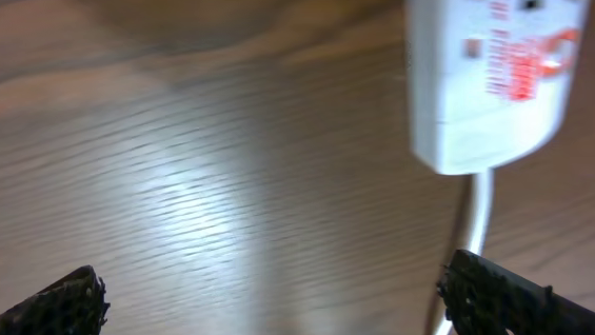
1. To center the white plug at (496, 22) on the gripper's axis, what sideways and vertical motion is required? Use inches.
right by 3.5 in; up by 2.6 in
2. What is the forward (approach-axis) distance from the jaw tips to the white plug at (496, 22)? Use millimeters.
68 mm
